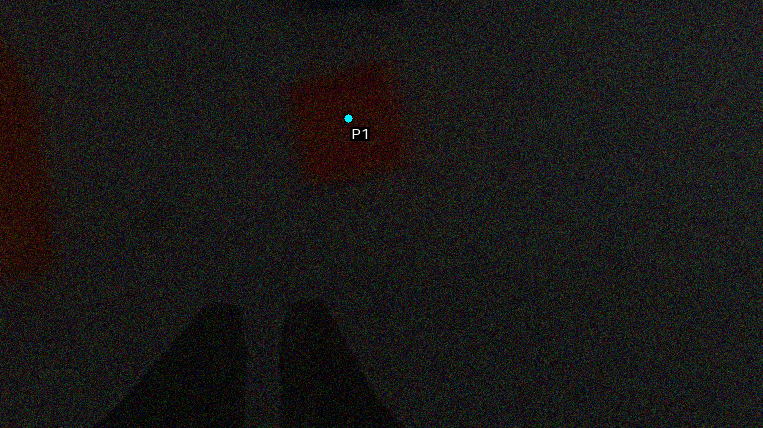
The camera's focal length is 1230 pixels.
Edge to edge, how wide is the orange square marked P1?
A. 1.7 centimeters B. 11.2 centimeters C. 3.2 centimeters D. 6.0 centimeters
A

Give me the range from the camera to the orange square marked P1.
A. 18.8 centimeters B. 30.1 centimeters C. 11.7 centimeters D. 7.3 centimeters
A

